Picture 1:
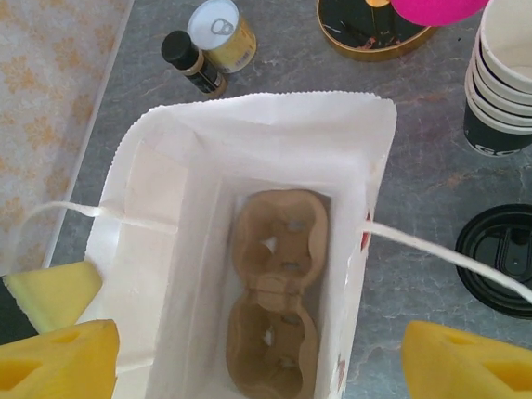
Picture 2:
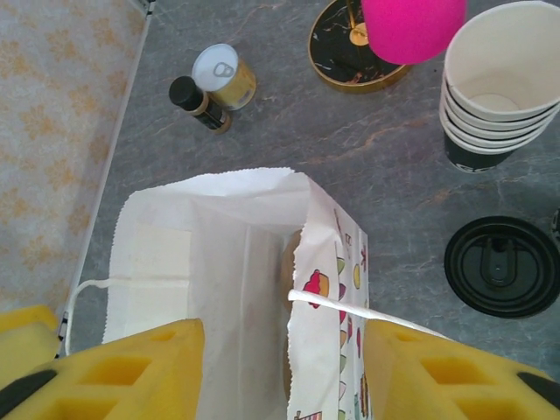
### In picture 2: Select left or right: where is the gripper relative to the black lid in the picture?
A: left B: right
A: left

